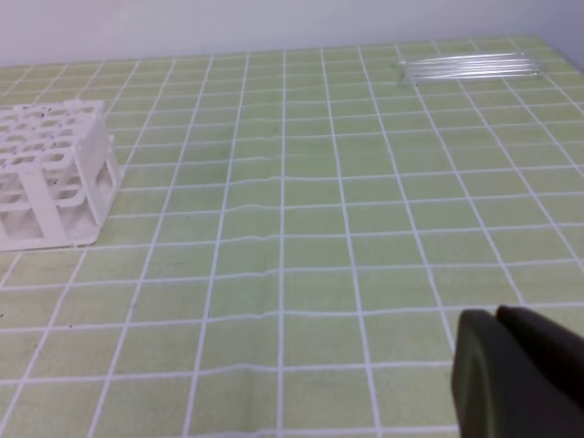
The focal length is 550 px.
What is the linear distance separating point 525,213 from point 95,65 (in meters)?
0.552

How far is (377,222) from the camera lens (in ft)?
1.308

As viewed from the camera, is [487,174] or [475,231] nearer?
[475,231]

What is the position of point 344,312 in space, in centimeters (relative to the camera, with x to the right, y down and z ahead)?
(3.7, 4.6, 32.8)

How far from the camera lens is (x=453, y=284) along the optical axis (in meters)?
0.342

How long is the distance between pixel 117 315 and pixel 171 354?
0.167ft

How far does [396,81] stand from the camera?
1.979 ft

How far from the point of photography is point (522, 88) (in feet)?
1.864

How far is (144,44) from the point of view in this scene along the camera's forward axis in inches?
28.22

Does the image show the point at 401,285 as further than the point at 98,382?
Yes

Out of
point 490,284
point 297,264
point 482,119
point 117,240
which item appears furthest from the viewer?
point 482,119

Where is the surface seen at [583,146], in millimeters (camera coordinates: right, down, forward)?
(252, -74, 468)

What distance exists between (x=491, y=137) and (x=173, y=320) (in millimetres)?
324

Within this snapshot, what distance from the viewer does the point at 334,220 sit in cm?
40.4

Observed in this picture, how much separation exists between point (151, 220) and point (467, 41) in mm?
480

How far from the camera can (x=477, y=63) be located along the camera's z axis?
2.066 feet

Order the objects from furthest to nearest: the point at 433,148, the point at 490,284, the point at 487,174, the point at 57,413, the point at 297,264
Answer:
the point at 433,148, the point at 487,174, the point at 297,264, the point at 490,284, the point at 57,413

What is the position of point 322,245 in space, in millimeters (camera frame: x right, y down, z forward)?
(28, 7, 382)

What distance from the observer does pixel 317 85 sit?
2.001 feet

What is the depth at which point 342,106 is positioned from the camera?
1.847 feet

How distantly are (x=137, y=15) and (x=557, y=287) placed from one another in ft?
1.921

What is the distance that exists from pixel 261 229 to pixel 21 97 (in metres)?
0.401

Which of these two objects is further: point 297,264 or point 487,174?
point 487,174
